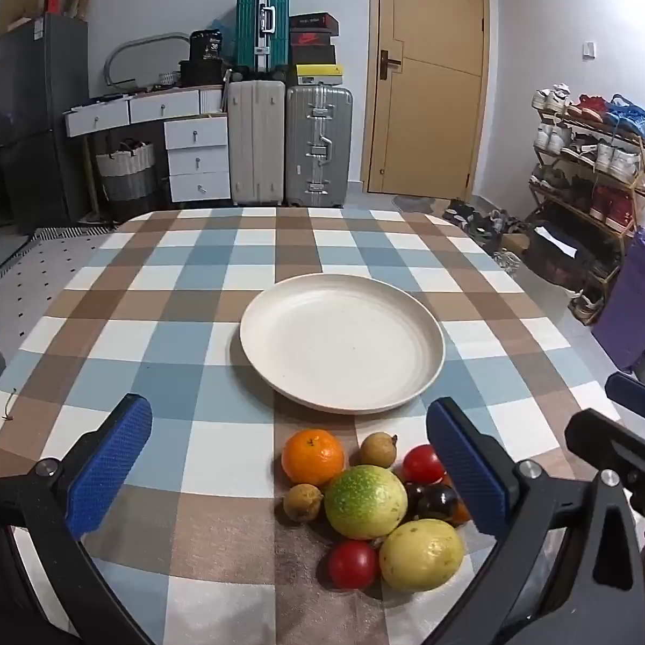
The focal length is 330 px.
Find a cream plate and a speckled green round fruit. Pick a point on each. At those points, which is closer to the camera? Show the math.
Cream plate: pixel (344, 344), depth ~ 32.8 cm
Speckled green round fruit: pixel (365, 501), depth ~ 15.6 cm
Depths: 15.6 < 32.8
Closer to the camera: speckled green round fruit
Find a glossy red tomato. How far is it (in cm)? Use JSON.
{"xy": [352, 562], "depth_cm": 14.2}
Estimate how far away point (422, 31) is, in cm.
160.3
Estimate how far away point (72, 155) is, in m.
1.605
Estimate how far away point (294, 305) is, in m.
0.373
